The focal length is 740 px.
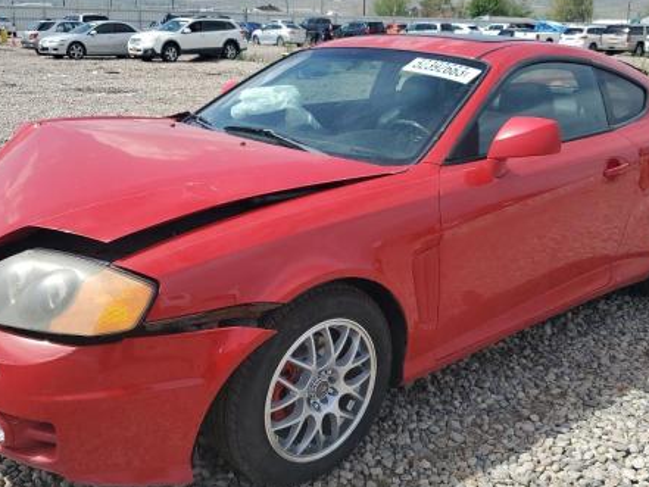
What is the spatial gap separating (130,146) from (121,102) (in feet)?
37.7

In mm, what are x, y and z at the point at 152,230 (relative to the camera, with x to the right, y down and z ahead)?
(-525, -40, 2274)

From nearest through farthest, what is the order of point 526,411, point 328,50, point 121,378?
point 121,378 < point 526,411 < point 328,50

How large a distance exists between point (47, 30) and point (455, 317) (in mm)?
32746

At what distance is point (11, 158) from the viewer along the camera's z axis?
2958mm

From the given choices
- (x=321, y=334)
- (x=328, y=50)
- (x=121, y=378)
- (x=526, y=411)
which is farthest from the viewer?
(x=328, y=50)

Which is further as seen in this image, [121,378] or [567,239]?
[567,239]

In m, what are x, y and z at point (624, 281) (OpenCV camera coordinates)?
(1.59, 0.20, 3.89)

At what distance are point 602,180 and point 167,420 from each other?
7.71ft

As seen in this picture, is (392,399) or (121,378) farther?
(392,399)

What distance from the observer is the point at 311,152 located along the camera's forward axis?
293cm

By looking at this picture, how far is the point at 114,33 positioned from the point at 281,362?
2726 centimetres

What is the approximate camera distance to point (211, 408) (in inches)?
92.1

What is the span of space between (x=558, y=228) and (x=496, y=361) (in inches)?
28.8

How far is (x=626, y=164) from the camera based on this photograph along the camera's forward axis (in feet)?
11.9

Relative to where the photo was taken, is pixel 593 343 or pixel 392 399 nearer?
pixel 392 399

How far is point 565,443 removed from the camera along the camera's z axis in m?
2.93

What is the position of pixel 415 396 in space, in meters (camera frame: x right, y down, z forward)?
(0.40, 0.67, 3.25)

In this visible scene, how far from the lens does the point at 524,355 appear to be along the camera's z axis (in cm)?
366

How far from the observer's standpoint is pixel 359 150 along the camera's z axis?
2962 millimetres

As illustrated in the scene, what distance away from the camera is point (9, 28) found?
42.4 m

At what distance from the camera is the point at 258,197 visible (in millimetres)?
2456

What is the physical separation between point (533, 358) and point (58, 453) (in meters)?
2.33
